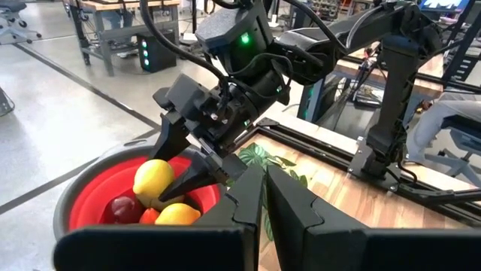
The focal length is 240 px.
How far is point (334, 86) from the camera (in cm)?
220.7
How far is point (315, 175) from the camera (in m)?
0.671
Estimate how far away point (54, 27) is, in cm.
441.0
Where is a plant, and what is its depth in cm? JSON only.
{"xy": [252, 154], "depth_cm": 50.1}
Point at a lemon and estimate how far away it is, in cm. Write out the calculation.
Position in the image: (154, 174)
Edges: (136, 194), (167, 162)
Size in the image = sqrt((167 - 136)^2 + (194 - 162)^2) = 45 px
Real size ≈ 5.5 cm
Distance = focal length * real size / size in the image = 240 * 5.5 / 45 = 29.3 cm
